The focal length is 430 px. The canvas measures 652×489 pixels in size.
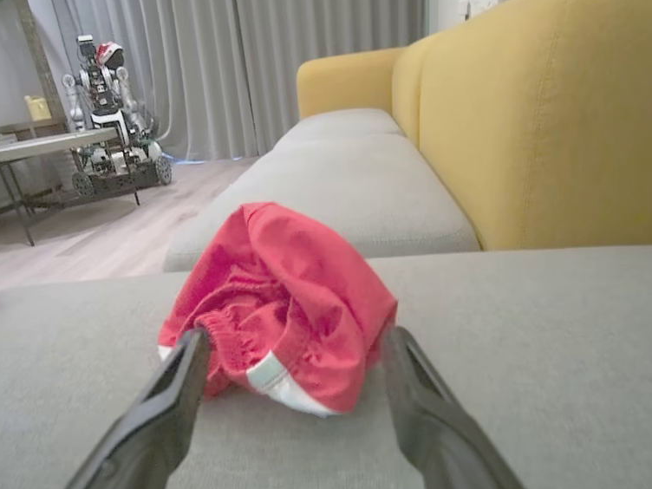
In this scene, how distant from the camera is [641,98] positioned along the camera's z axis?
0.58 metres

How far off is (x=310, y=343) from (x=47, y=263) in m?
1.98

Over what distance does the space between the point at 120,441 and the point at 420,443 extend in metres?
0.06

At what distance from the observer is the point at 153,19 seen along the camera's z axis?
3733mm

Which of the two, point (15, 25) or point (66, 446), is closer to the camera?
point (66, 446)

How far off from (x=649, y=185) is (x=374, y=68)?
244.0 cm

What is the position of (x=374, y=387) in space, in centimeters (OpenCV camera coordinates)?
(3.4, 9.9, 29.0)

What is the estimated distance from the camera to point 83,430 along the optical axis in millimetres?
276

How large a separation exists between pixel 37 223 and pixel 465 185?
2587 millimetres

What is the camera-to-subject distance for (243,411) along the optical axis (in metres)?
0.28

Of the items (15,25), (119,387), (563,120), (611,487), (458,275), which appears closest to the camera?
(611,487)

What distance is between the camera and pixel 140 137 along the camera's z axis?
3.14m

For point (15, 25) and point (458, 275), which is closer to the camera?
point (458, 275)

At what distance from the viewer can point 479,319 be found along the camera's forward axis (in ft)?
1.20

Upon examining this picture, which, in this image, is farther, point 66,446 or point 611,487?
point 66,446

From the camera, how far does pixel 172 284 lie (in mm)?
514

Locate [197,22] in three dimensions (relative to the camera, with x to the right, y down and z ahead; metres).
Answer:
(-1.071, -1.822, 3.716)

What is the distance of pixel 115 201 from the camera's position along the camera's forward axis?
2.84 metres

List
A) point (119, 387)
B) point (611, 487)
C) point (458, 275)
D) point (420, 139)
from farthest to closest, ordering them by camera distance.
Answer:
point (420, 139) → point (458, 275) → point (119, 387) → point (611, 487)

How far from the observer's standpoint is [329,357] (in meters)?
0.25

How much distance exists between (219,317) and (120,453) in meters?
0.23

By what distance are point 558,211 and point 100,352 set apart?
0.61 meters

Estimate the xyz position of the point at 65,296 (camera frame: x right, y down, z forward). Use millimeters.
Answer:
(-329, 64, 511)
